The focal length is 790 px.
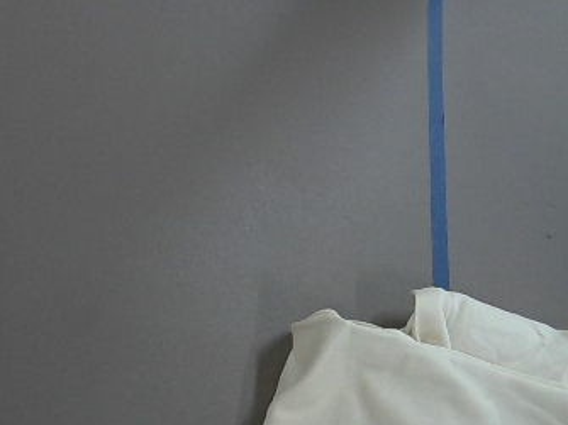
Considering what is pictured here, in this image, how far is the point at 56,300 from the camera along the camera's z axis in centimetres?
31.1

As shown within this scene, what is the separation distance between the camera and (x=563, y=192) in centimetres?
47.2

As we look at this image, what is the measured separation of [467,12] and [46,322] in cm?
32.2

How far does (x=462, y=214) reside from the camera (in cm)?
43.0

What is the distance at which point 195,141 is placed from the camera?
370mm

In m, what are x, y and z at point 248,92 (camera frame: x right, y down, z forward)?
(-0.018, -0.060, 0.394)

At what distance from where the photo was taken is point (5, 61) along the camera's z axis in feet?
1.115

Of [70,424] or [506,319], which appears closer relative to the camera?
[70,424]

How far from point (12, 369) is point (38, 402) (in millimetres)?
16

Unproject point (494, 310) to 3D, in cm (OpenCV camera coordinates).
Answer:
(10.2, 4.8, 39.5)

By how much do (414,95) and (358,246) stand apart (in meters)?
0.105

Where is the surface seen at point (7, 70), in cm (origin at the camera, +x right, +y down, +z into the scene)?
(-12.1, -6.3, 33.8)

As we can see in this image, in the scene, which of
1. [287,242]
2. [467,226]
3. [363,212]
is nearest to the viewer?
[287,242]

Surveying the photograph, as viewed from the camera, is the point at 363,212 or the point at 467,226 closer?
the point at 363,212

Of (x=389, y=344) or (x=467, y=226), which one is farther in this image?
(x=467, y=226)

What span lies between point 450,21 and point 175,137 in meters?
0.205

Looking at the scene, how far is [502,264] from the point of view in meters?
0.430

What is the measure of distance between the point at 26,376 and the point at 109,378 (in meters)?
0.033

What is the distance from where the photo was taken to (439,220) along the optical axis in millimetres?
421

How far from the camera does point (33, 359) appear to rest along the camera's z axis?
29.8cm

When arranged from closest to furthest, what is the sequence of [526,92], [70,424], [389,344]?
[70,424]
[389,344]
[526,92]

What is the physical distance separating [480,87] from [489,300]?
0.430 feet

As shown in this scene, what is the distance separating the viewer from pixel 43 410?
11.50 inches
